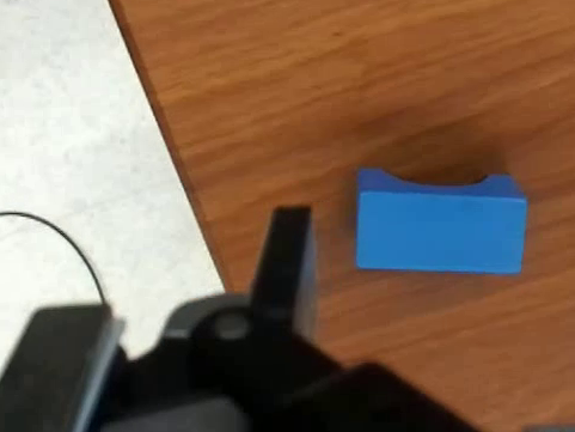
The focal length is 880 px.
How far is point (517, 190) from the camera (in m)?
0.325
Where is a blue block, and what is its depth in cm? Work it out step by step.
Position in the image: (446, 229)
Edge pixels: (357, 218), (525, 225)
Span in pixels = √((525 − 357)² + (225 − 218)²) = 168 px
Physical span ≈ 6.0 cm
Distance from the camera = focal length × physical span ÷ span in pixels = 880 × 6.0 ÷ 168 = 31.4 cm
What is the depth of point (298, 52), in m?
0.334
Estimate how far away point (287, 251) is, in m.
0.135
